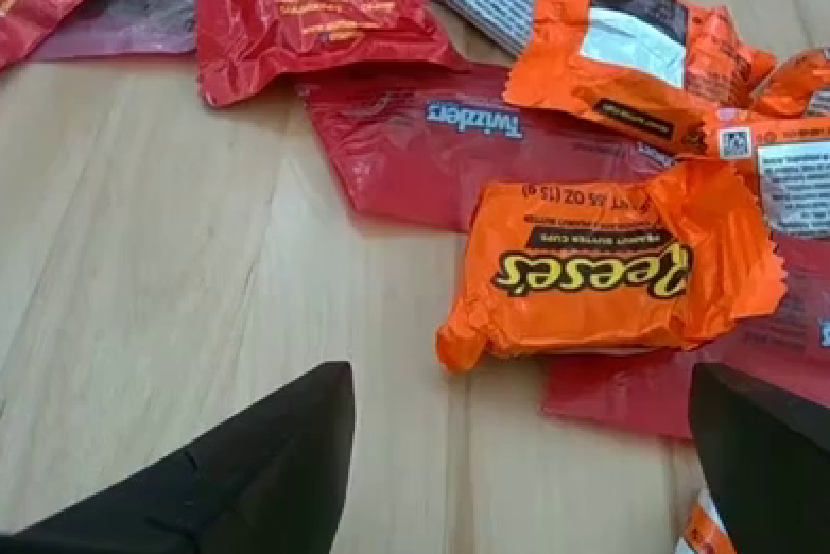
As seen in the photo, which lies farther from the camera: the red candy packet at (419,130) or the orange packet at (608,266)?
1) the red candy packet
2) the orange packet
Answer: 1
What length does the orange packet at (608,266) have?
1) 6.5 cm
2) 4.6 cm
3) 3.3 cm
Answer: 1
